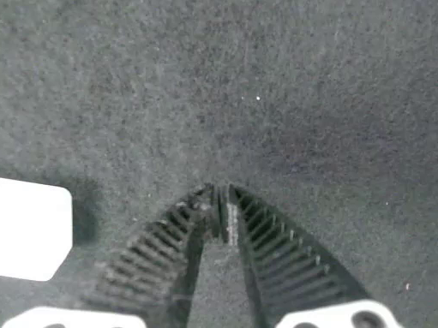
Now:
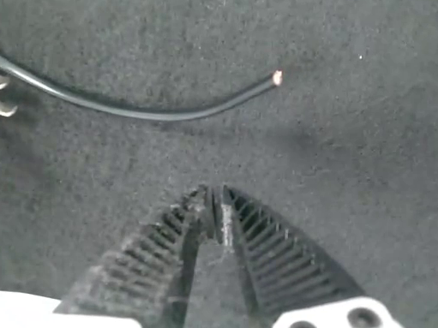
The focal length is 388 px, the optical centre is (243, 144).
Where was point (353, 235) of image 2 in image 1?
[401, 67]
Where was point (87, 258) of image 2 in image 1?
[54, 127]
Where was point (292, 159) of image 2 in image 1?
out of view
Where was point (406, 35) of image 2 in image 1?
out of view
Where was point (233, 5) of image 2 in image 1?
out of view
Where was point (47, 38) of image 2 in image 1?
out of view
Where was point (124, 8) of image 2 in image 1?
out of view
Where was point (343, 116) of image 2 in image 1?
out of view
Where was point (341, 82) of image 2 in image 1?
out of view
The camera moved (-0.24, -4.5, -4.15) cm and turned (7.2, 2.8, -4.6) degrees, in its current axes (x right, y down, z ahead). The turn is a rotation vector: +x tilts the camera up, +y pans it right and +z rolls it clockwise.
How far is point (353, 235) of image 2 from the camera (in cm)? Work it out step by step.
Match in image 1: (401, 67)
Lens distortion: small
Without the rotation = (401, 67) rotated by (-7.2, -2.8, 4.6) degrees = (381, 129)
Parallax in y = 129 - 235 = -106 px
Pixels from centre = 129 - 144 = -15 px
Depth = (focal length · move down - pixels from centre · move ahead) / parallax = (388 · (-4.5) - (-15) · (-4.15)) / (-106) = (-1746 - 62.25) / (-106) = -1808.25 / (-106) = 17.1 cm
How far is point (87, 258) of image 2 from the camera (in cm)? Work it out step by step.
Match in image 1: (54, 127)
Lens distortion: small
Without the rotation = (54, 127) rotated by (-7.2, -2.8, 4.6) degrees = (30, 160)
Parallax in y = 160 - 258 = -98 px
Pixels from centre = 160 - 144 = 16 px
Depth = (focal length · move down - pixels from centre · move ahead) / parallax = (388 · (-4.5) - 16 · (-4.15)) / (-98) = (-1746 - (-66.4)) / (-98) = -1679.6 / (-98) = 17.1 cm
